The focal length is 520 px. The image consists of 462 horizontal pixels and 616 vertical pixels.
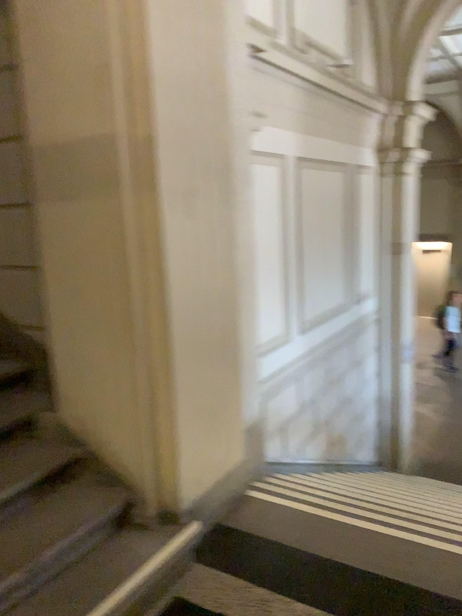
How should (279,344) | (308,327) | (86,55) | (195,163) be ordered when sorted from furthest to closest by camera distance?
(308,327), (279,344), (195,163), (86,55)

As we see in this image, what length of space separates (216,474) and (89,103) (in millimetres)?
1750

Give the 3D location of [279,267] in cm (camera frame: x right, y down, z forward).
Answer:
(36, -29, 389)

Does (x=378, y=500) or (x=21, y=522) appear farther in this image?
(x=378, y=500)

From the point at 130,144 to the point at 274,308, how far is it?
2087 mm

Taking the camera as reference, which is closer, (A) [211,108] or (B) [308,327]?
(A) [211,108]

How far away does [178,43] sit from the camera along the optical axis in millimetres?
2072

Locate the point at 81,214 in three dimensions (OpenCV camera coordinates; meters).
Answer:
(-0.63, -0.39, 2.16)

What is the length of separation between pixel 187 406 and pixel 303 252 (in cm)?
235

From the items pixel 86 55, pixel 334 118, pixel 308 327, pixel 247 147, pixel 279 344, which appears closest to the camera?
pixel 86 55

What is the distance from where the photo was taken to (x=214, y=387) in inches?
96.4

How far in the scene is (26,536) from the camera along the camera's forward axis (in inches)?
79.7

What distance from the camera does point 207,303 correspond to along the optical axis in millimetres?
2354

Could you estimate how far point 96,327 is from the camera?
224cm

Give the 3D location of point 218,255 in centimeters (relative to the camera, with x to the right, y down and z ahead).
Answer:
(-6, -24, 242)

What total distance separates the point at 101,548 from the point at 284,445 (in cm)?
228

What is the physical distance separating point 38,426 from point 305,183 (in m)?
2.85

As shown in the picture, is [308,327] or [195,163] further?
[308,327]

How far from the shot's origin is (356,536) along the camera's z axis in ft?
7.59

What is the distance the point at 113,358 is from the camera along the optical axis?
221 cm

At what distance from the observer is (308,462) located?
4.68 m

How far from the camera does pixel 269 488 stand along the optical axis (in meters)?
2.97

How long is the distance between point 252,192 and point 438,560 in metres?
2.15
